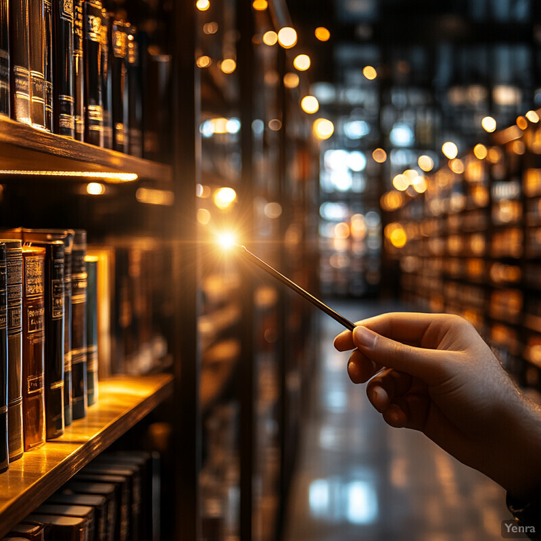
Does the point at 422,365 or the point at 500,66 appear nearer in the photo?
the point at 422,365

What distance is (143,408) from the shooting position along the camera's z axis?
110cm

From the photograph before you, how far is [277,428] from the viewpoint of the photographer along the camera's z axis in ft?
11.2

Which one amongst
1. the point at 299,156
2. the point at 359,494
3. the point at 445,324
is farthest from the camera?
the point at 299,156

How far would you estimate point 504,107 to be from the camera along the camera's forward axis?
43.3 feet

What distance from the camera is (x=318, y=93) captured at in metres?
15.6

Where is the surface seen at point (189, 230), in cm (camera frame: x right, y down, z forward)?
(-18, -9, 126)

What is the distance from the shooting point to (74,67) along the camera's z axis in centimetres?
90

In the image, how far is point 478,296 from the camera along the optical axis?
28.8 feet

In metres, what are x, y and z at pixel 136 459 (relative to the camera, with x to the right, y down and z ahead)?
(-0.29, 0.41, 1.24)

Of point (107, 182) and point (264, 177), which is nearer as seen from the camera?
point (107, 182)

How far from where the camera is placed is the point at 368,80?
14.7 m

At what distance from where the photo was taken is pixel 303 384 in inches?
216

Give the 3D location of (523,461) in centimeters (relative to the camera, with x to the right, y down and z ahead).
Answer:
(49, 37, 113)

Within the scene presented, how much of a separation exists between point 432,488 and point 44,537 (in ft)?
10.6

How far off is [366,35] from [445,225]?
406 cm

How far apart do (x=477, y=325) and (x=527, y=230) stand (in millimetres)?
2671

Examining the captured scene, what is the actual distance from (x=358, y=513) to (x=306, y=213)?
136 inches

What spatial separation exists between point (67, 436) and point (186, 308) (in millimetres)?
432

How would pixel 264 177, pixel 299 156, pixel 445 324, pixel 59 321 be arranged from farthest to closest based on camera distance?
pixel 299 156 > pixel 264 177 > pixel 445 324 > pixel 59 321

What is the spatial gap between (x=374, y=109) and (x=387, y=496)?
13060 mm

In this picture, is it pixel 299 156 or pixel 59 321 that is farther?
pixel 299 156

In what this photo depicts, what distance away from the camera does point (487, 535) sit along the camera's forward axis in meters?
3.04
